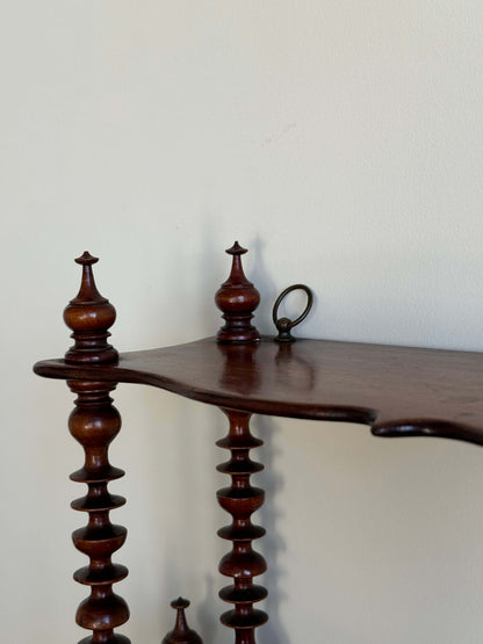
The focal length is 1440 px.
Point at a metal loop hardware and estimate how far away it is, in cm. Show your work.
Position in the image: (286, 322)
Edge pixels: (278, 341), (303, 284)
Size in pixels = sqrt((303 - 278)^2 + (341 - 284)^2) = 62 px
Physical size ≈ 4.5 cm
Depth = focal length * physical size / size in pixels = 1440 * 4.5 / 62 = 104.5 cm
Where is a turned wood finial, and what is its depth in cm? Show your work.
Position in the image: (89, 320)
Edge pixels: (86, 251), (92, 363)
Size in pixels = sqrt((92 - 86)^2 + (363 - 251)^2) = 112 px
Physical size ≈ 7.5 cm
Depth = focal length * physical size / size in pixels = 1440 * 7.5 / 112 = 96.4 cm
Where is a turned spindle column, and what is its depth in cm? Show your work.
Position in the image: (242, 530)
Edge pixels: (237, 412), (244, 642)
Size in pixels = sqrt((244 - 237)^2 + (642 - 412)^2) = 230 px
Physical size ≈ 16.8 cm
Depth = focal length * physical size / size in pixels = 1440 * 16.8 / 230 = 105.2 cm
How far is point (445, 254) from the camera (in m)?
0.974
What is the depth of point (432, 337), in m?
0.986
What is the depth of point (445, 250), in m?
0.974
